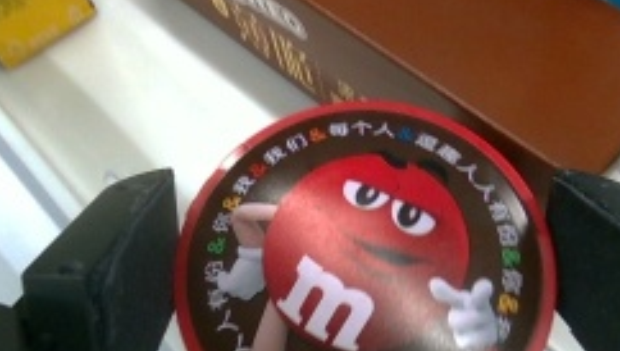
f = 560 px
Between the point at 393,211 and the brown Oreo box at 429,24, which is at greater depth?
the brown Oreo box at 429,24

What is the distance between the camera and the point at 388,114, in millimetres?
97 mm

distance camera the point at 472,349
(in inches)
3.1 in

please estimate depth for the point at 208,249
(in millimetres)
89 mm

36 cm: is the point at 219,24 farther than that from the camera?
no

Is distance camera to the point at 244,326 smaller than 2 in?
no

